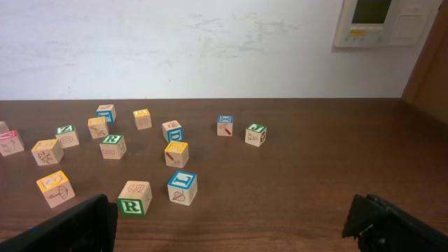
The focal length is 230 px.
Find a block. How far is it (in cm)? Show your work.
Location: (54, 186)
Edge pixels: (49, 175), (62, 202)
Span in pixels = √((62 − 49)² + (202 − 175)²) = 30 px
Actual span ≈ 4.1 cm
Depth = focal length × actual span / span in pixels = 230 × 4.1 / 30 = 31.4 cm
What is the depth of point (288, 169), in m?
0.376
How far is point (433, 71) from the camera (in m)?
0.570
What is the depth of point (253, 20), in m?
0.538
